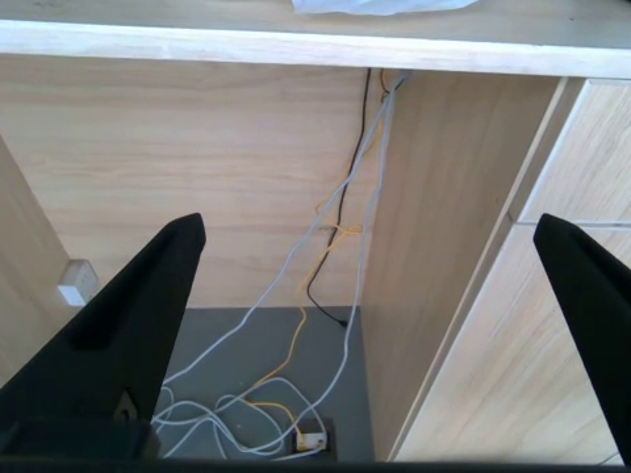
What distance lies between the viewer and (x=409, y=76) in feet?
2.281

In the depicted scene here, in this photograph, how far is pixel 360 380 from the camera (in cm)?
112.1

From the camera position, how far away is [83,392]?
7.4 cm

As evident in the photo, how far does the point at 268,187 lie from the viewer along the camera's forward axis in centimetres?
96.5

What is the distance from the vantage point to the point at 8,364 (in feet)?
2.953

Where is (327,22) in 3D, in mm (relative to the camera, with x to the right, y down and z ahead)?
(7, -118, 241)

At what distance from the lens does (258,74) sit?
79.3 cm

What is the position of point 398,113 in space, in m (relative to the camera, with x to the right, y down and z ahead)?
(0.146, -0.214, 0.755)

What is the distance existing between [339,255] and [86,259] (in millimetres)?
646

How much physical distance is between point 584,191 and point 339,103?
55.2 centimetres

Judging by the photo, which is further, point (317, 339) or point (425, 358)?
point (317, 339)

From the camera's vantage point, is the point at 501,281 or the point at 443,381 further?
the point at 443,381

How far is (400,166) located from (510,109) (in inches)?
15.32

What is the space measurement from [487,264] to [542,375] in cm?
25.9

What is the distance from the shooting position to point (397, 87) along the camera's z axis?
74.8 centimetres

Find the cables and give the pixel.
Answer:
(304, 317)

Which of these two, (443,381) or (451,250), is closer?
(451,250)

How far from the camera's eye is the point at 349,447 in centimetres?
102.7
